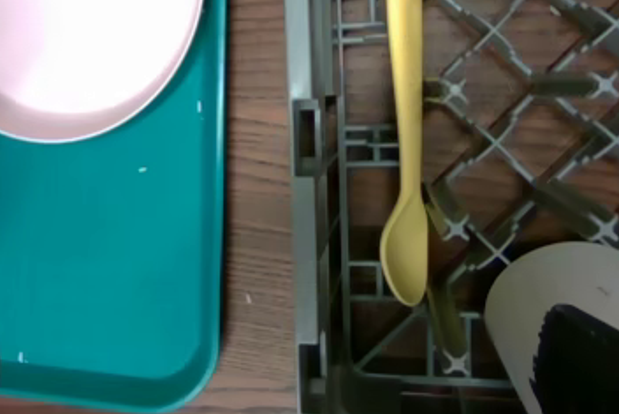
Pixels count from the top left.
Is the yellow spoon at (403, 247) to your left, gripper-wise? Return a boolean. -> False
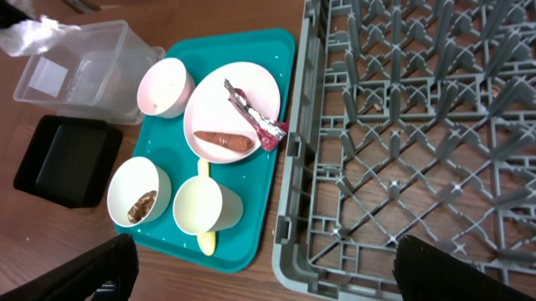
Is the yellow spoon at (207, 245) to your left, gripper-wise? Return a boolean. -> True
